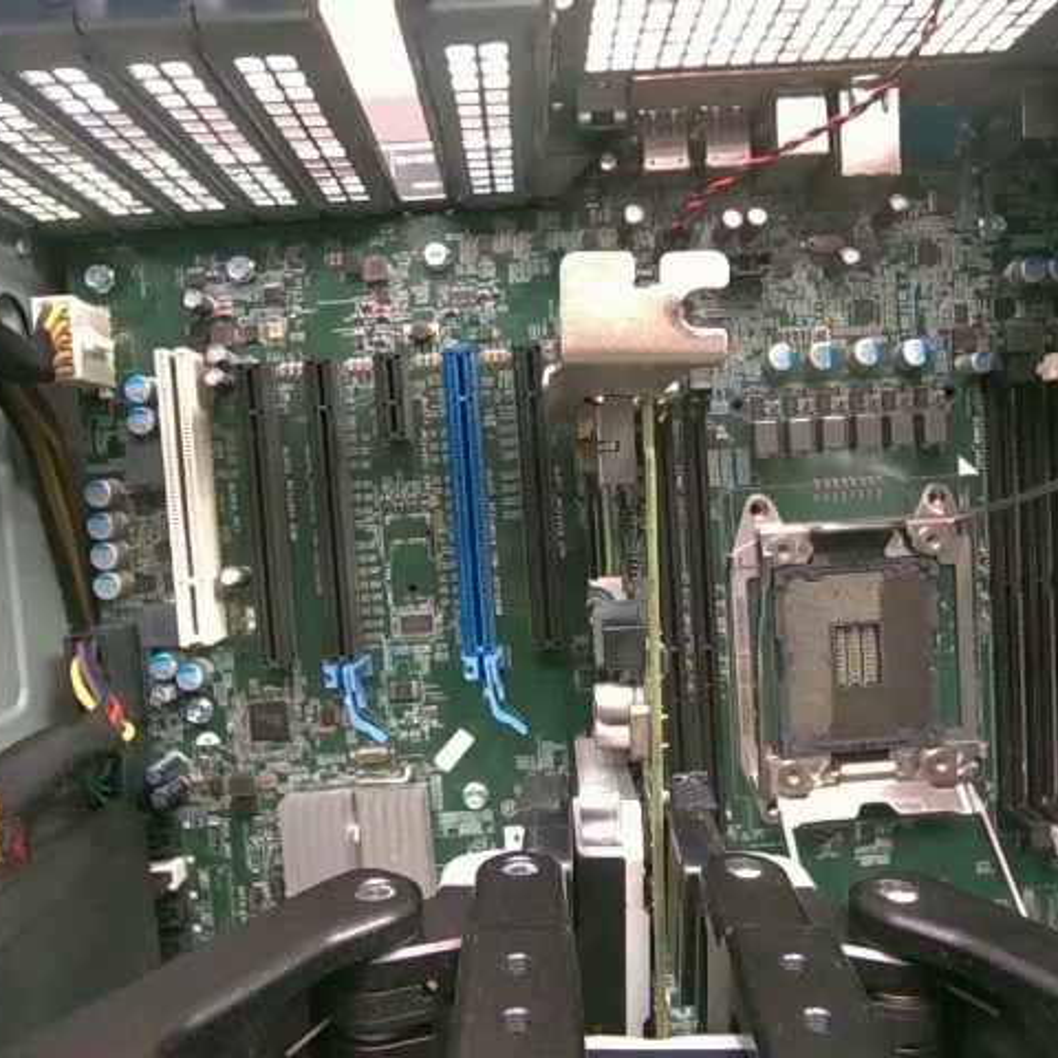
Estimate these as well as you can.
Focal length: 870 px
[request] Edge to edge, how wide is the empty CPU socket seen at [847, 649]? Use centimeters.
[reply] My estimate is 7.7 cm.
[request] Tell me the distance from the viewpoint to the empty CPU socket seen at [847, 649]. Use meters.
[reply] The camera is 0.268 m from the empty CPU socket seen at [847, 649].
